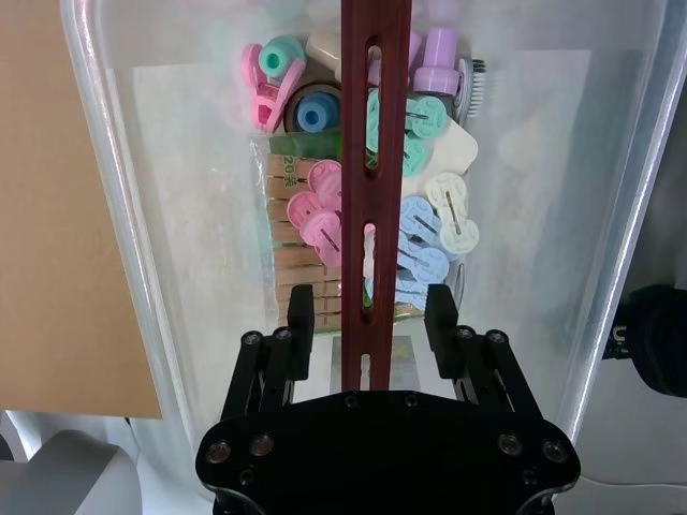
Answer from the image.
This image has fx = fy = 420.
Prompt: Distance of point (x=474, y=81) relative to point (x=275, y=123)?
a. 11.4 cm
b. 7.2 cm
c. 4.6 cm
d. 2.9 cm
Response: a

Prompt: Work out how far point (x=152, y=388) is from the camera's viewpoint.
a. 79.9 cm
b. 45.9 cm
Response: b

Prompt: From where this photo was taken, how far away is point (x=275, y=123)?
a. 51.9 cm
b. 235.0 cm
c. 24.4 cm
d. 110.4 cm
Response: c

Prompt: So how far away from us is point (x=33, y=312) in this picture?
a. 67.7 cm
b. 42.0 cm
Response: b

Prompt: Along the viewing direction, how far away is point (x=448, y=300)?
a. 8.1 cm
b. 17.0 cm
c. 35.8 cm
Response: b

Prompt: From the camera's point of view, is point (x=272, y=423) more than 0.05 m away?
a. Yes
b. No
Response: a

